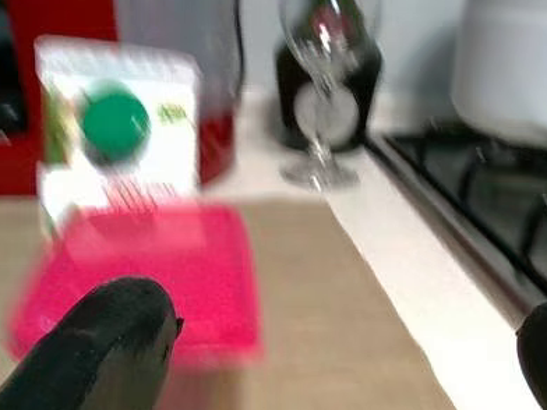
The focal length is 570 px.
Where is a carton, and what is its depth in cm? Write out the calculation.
Position in the image: (113, 131)
Edge pixels: (45, 136), (196, 133)
Span in pixels = √((196 - 45)² + (136 - 133)²) = 151 px
True span ≈ 6.5 cm
Depth = focal length · true span / span in pixels = 570 · 6.5 / 151 = 24.5 cm
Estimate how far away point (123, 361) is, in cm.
7.6
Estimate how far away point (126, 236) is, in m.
0.189
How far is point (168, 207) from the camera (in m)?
0.205
